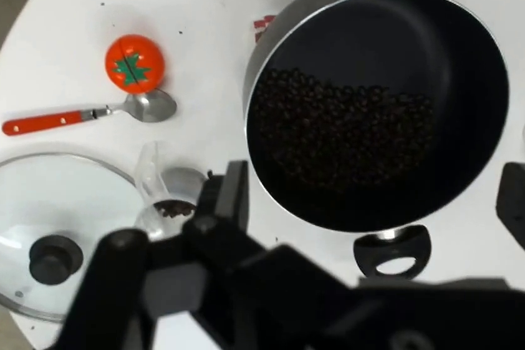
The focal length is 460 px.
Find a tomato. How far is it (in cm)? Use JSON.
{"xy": [134, 58], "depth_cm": 43.9}
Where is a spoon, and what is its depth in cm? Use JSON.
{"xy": [151, 107], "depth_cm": 48.9}
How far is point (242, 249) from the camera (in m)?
0.105
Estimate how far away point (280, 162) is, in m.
0.509
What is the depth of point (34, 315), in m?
0.595
